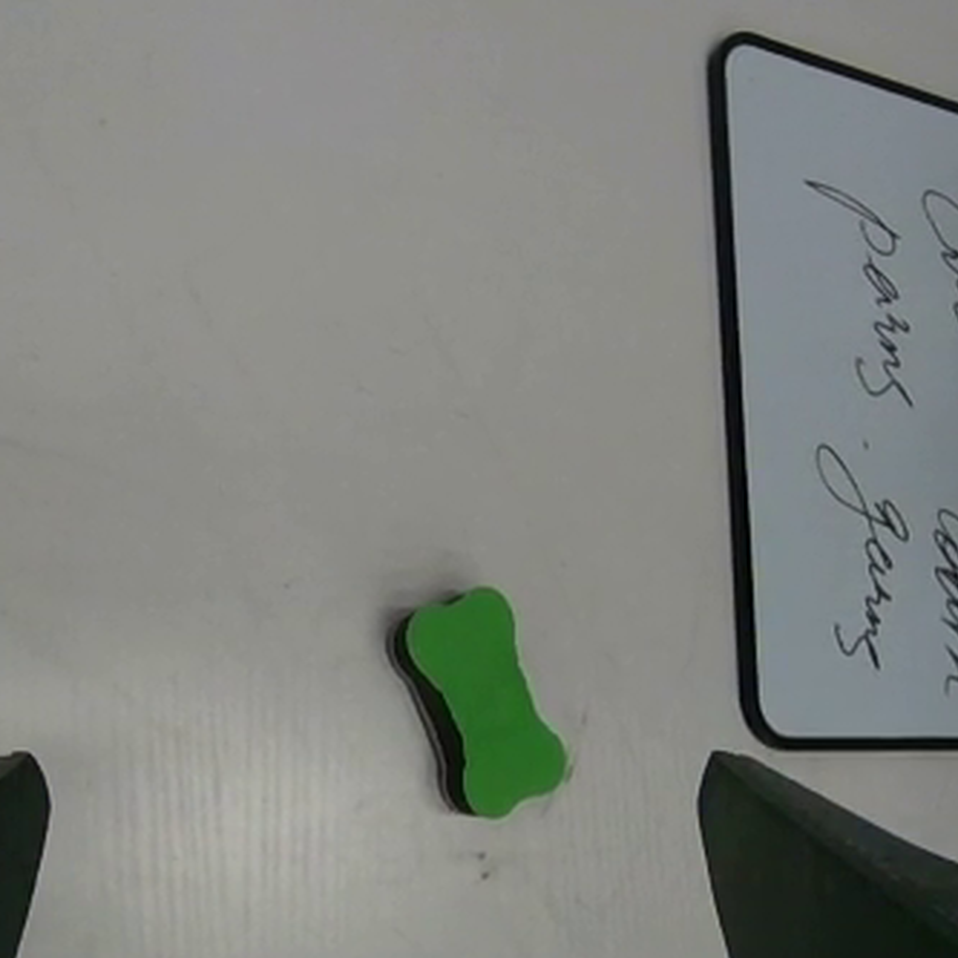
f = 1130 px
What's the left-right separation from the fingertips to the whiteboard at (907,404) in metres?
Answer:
right: 0.227 m
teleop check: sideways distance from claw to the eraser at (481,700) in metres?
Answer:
right: 0.034 m
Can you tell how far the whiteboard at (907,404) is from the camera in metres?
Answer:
0.480 m
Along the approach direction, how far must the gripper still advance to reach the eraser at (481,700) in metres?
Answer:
0.138 m
